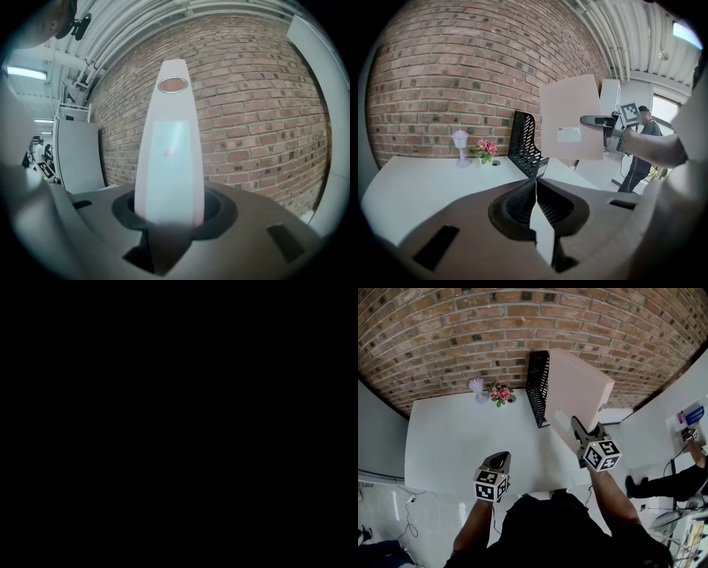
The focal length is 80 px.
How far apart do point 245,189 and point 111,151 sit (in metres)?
1.174

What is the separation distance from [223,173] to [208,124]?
0.868 ft

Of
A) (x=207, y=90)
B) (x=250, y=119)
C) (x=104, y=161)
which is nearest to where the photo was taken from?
(x=250, y=119)

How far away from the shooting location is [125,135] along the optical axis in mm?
668

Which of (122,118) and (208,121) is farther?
(122,118)

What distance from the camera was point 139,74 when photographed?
2.014 ft

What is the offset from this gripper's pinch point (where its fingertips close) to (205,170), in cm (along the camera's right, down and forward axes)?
(16.9, 11.8, 30.2)

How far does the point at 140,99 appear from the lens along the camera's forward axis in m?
0.595

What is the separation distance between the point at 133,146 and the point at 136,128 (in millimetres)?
146

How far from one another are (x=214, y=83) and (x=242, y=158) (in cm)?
42.9

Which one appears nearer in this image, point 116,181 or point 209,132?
point 209,132

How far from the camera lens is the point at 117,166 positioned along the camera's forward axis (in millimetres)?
735

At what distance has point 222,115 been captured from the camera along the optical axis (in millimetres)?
374

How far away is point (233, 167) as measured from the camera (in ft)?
1.156

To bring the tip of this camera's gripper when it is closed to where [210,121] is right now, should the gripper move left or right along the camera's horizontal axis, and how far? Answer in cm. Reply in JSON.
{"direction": "right", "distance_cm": 18.8}

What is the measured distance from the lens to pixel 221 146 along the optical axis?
37.9 cm

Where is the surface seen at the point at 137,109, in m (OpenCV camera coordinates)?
(-0.299, -0.238, 0.606)

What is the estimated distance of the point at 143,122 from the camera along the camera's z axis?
57.8 cm

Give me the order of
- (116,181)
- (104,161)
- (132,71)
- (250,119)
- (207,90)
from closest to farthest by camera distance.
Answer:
(250,119) → (207,90) → (132,71) → (116,181) → (104,161)

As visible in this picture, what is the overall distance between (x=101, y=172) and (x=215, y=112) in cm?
130.6

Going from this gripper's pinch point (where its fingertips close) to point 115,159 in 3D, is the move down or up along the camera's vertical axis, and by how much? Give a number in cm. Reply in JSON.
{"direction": "down", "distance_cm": 17.1}

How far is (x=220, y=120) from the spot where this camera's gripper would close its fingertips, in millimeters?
389

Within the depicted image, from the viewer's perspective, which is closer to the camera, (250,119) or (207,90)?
(250,119)

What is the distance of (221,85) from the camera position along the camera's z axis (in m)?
0.369

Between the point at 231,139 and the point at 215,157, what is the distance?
4.87 inches

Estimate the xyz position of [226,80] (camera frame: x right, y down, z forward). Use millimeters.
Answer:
(284, -320, 354)

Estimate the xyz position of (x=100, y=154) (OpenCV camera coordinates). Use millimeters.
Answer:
(-1047, 221, 924)
